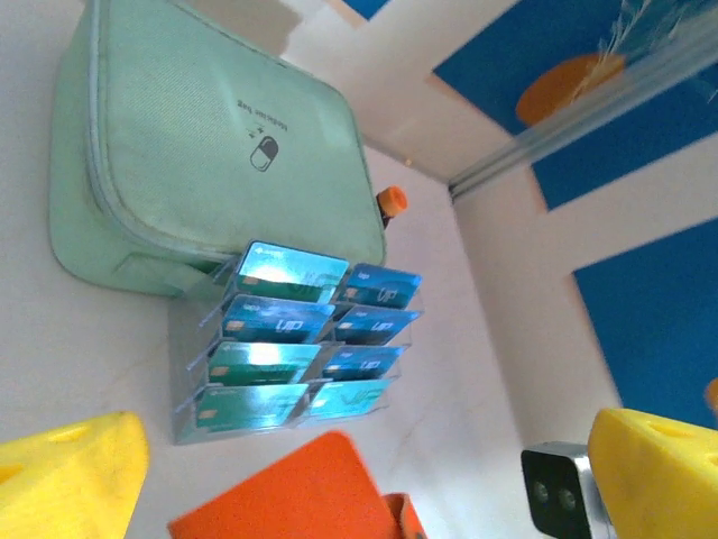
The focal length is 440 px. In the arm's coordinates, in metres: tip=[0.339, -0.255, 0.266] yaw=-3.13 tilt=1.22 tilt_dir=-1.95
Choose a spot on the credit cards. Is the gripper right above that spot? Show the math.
Credit cards: pixel (281, 273)
Spot straight below the gripper: (41, 517)
Error right in the picture ≈ 0.070 m
Error up in the picture ≈ 0.145 m
Picture right, in the arm's axes = (cos(yaw), sin(yaw)) = (cos(-3.13), sin(-3.13)) = (-1.000, -0.012)
Picture up, in the arm's axes = (-sin(yaw), cos(yaw)) = (0.012, -1.000)
Move = error right × picture right + error up × picture up = 0.070 × (-1.000, -0.012) + 0.145 × (0.012, -1.000) = (-0.068, -0.146) m
Goal = tip + move = (0.339, -0.255) + (-0.068, -0.146) = (0.271, -0.401) m
Length of the move = √((-0.068)² + (-0.146)²) = 0.161 m
Lined up (within 0.02 m)? 0.161 ≥ 0.02, so no
